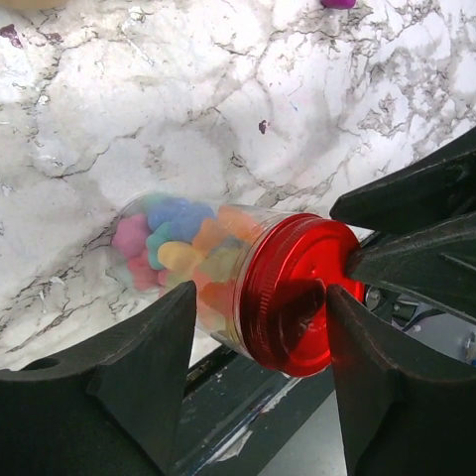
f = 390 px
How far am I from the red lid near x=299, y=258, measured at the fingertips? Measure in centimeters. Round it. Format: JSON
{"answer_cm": 2}
